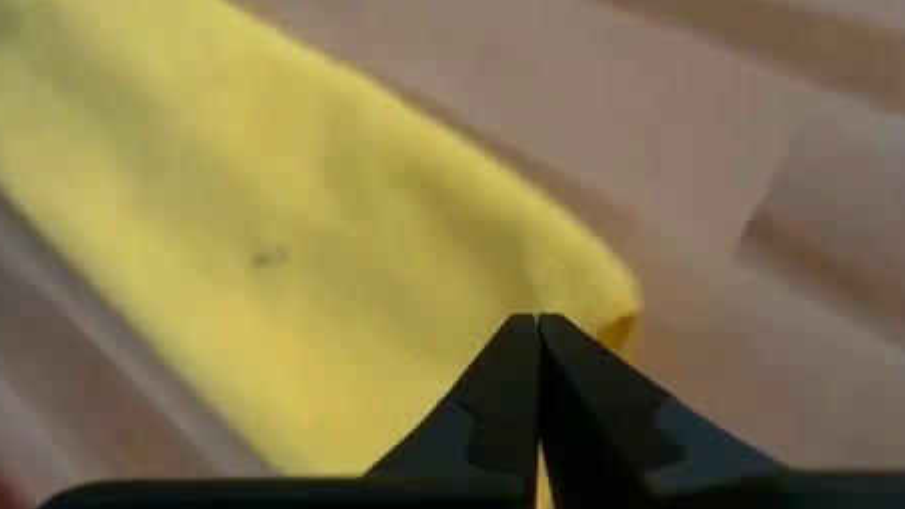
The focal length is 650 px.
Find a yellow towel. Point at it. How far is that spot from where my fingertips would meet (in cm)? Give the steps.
Where the fingertips would meet: at (541, 342), depth ≈ 10.9 cm
Yellow towel: at (311, 241), depth ≈ 18.9 cm
Ahead = object depth − fingertip depth = 18.9 − 10.9 = 8.0 cm
Right of the fingertips ≈ -5.9 cm
Down from the fingertips ≈ -1.6 cm
Straight-line distance = √(ahead² + right² + down²) = √(8.0² + (-5.9)² + (-1.6)²) = 10.1 cm
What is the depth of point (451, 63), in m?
0.186
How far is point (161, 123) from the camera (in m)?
0.223
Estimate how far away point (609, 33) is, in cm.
16.7
